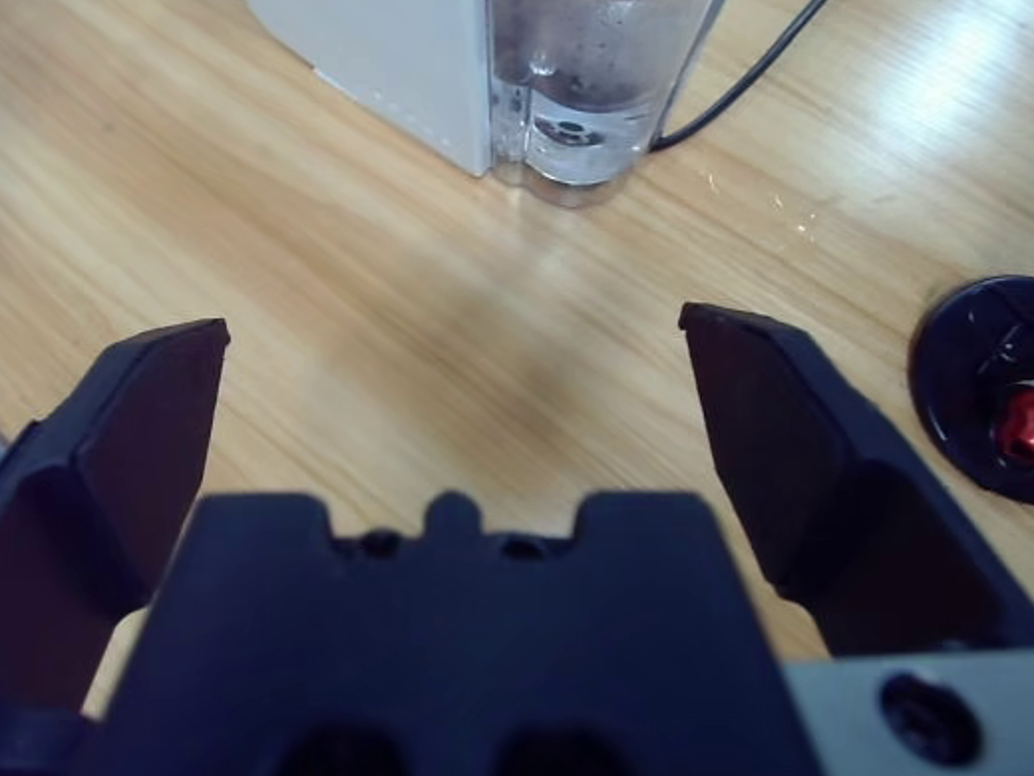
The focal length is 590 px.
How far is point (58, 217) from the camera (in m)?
0.345
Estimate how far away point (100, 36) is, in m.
0.373
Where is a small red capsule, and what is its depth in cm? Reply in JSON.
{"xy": [1031, 422], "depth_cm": 24.2}
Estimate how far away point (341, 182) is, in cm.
33.6
